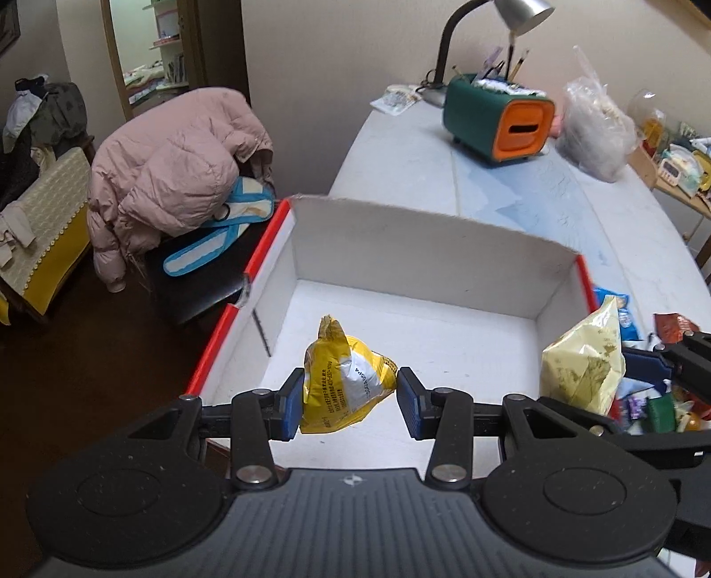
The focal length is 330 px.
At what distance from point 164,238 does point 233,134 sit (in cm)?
34.4

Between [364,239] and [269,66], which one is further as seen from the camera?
[269,66]

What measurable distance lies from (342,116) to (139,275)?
855mm

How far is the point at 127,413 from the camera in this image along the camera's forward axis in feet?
2.929

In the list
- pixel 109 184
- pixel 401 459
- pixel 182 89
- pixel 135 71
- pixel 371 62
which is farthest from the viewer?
pixel 135 71

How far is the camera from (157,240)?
2.534 feet

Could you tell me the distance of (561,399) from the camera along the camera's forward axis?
0.136m

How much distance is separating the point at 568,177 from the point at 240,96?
0.881 m

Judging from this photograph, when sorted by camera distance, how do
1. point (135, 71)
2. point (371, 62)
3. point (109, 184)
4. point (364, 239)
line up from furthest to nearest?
point (135, 71)
point (371, 62)
point (109, 184)
point (364, 239)

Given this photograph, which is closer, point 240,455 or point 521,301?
point 240,455

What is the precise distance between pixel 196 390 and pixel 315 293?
193mm

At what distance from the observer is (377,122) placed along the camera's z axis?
2.089 feet

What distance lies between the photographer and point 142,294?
3.908ft

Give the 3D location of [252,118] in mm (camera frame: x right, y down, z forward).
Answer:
(-289, -516, 838)

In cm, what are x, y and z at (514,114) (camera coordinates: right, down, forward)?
(28.0, -31.3, 45.8)

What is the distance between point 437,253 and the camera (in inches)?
11.76

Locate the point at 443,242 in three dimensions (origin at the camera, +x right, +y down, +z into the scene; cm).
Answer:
(8.2, -4.9, 28.8)

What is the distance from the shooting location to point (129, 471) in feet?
0.170

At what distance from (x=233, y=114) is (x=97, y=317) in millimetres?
1006

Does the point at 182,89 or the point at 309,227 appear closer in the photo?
the point at 309,227

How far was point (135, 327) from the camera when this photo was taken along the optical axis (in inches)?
43.10

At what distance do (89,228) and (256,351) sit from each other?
77.1 cm

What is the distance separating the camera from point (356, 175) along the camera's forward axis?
49.9 cm
